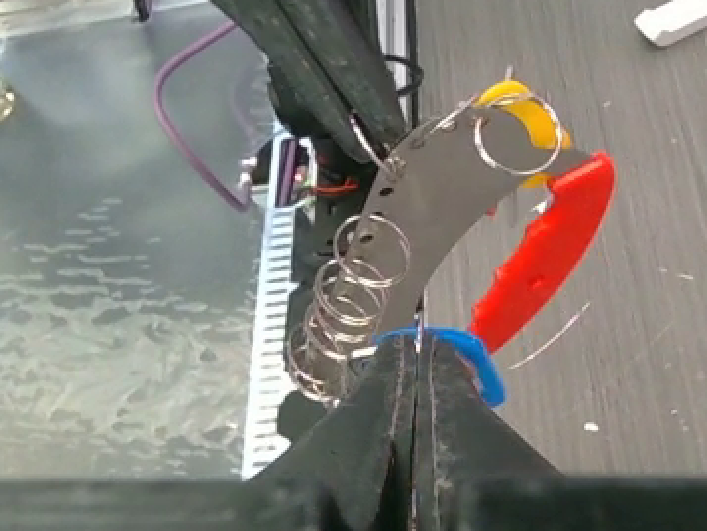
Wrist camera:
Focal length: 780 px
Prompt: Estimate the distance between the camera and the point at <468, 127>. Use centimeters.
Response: about 19.4 cm

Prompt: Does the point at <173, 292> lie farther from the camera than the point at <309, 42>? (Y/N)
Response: Y

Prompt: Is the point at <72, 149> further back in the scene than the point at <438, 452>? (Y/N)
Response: Y

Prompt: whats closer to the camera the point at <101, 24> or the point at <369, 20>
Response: the point at <369, 20>

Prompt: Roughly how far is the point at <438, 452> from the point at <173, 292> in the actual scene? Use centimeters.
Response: about 60.7 cm

